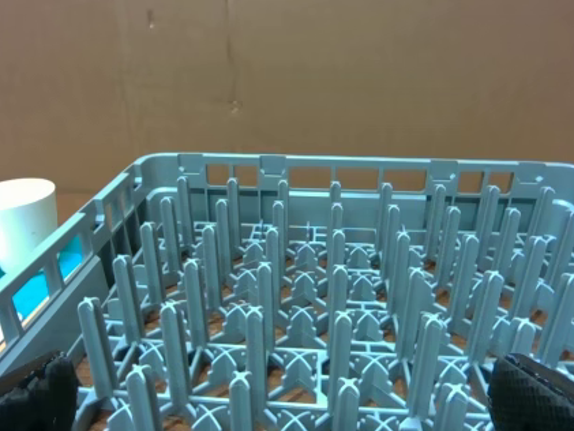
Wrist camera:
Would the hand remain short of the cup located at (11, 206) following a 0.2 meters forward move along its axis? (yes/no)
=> Yes
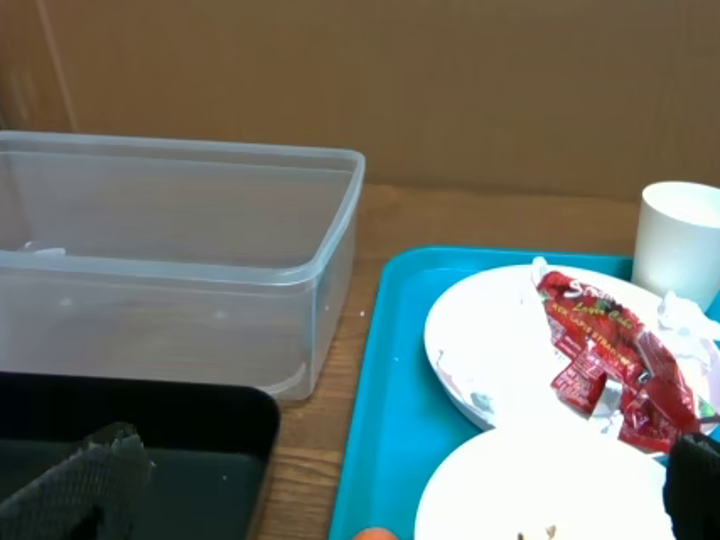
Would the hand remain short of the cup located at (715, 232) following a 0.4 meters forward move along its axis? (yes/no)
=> No
